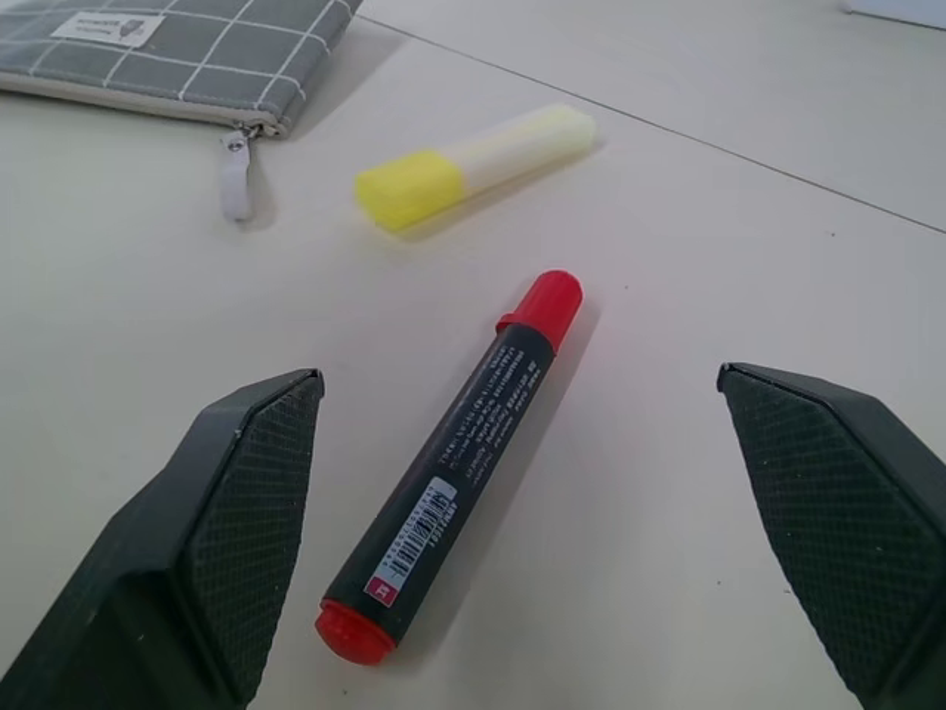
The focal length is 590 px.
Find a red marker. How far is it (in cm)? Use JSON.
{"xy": [373, 599], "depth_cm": 12.5}
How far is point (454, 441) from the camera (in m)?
0.151
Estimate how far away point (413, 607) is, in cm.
13.0
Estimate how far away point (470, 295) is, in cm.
20.5
